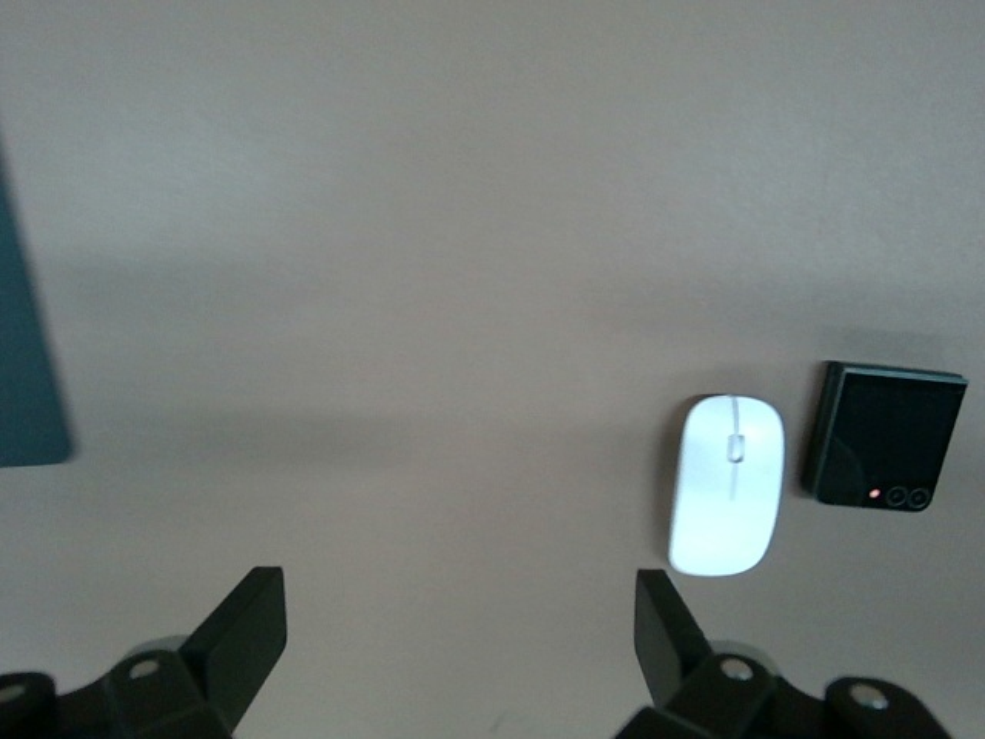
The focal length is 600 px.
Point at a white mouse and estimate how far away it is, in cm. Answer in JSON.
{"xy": [730, 470], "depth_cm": 33.2}
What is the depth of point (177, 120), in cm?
30.9
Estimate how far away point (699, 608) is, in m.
0.376
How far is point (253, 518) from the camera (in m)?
0.359
